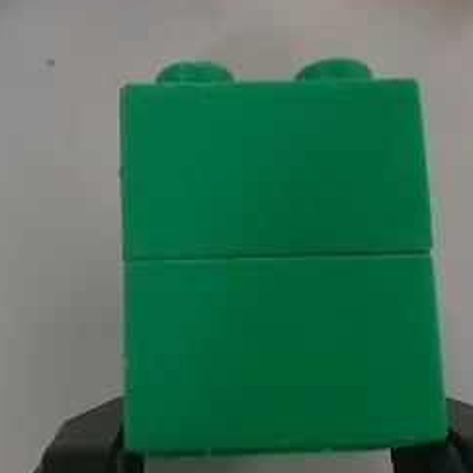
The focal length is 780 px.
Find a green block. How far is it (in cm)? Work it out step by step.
Location: (253, 354)
Edges: (126, 358), (438, 351)
Apparent size = sqrt((438 - 126)^2 + (358 - 351)^2) = 312 px
Actual size: about 3.1 cm
Depth = focal length * actual size / apparent size = 780 * 3.1 / 312 = 7.8 cm
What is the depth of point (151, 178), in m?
0.080
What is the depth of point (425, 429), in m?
0.076
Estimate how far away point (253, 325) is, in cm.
7.8
